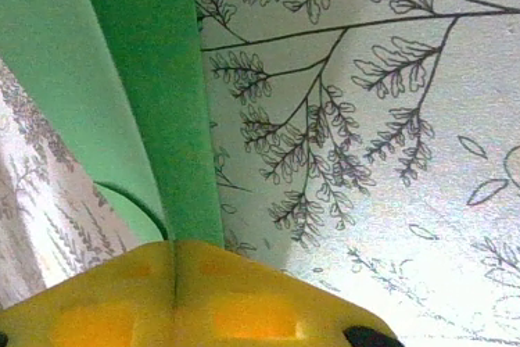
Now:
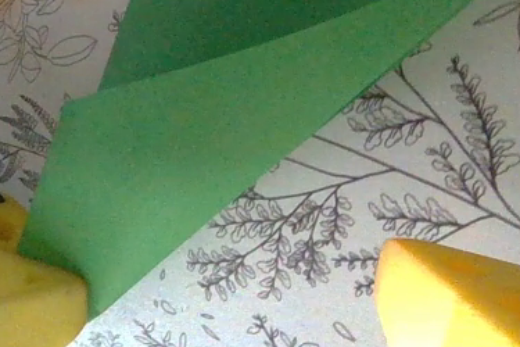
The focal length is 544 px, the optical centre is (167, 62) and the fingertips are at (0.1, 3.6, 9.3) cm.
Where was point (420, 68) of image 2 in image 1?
out of view
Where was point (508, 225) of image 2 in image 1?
[481, 17]
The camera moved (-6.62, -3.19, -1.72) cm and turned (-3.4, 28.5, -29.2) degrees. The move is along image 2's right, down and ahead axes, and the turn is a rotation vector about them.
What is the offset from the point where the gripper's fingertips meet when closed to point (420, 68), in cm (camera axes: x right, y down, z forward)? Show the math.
Same point in image 1: out of view, so can't triangulate
Estimated depth ≈ 11.6 cm
Right of the camera = (x − centre x) × depth ÷ focal length = (420 − 167) × 11.6 ÷ 544 = 5.4 cm
Down from the camera = (y − centre y) × depth ÷ focal length = (68 − 62) × 11.6 ÷ 544 = 0.1 cm
Offset = (right, down, depth) − fingertips = (5.4, 0.1, 11.6) − (0.1, 3.6, 9.3) = (5.3, -3.5, 2.3) cm
If I closed now, would that point be between the fingertips? no
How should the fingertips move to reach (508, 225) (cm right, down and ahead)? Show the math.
Same point in image 1: (481, 17)
Lens distortion: small
With the camera's turn undone = (481, 17) rotated by (3.4, -28.5, 29.2) degrees = (184, 68)
Parallax in x = 184 − 508 = -324 px
Pixels from centre = 184 − 167 = 17 px
Depth = (focal length × move right − pixels from centre × move ahead) ÷ parallax = (544 × (-6.62) − 17 × (-1.72)) ÷ (-324) = (-3601.28 − (-29.24)) ÷ (-324) = -3572.04 ÷ (-324) = 11.0 cm
Right of the camera = (x − centre x) × depth ÷ focal length = (508 − 167) × 11.0 ÷ 544 = 6.9 cm
Down from the camera = (y − centre y) × depth ÷ focal length = (225 − 62) × 11.0 ÷ 544 = 3.3 cm
Offset = (right, down, depth) − fingertips = (6.9, 3.3, 11.0) − (0.1, 3.6, 9.3) = (6.8, -0.3, 1.7) cm
If I closed now, would that point be between the fingertips? no
